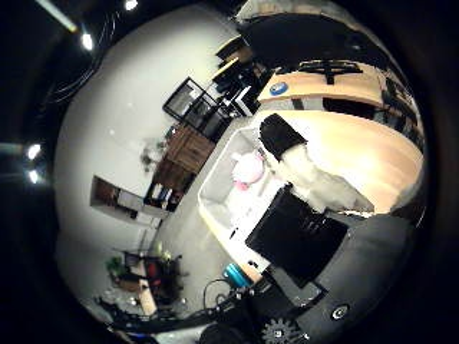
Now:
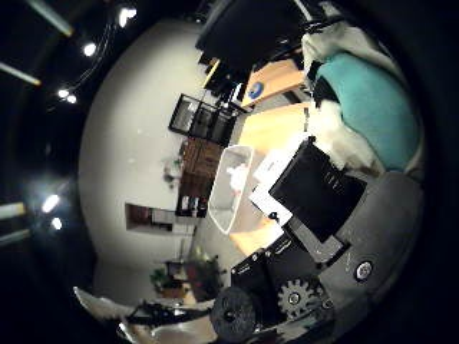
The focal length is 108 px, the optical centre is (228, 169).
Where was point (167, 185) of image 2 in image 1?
[142, 167]
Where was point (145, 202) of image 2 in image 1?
[115, 180]
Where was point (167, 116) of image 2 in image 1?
[165, 94]
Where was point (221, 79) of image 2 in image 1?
[232, 77]
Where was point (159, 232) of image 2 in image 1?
[123, 217]
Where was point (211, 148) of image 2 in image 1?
[200, 140]
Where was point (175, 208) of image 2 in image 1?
[145, 195]
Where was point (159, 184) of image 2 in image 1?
[135, 164]
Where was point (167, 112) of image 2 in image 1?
[167, 90]
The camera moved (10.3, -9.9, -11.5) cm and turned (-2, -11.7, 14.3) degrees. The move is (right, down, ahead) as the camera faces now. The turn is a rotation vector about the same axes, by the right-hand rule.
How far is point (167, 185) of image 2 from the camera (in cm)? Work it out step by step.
In image 1: (142, 167)
Lens distortion: too large to triangulate
Depth ≈ 248.3 cm
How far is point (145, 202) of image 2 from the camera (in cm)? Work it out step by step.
In image 1: (115, 180)
Lens distortion: too large to triangulate
Depth ≈ 230.0 cm
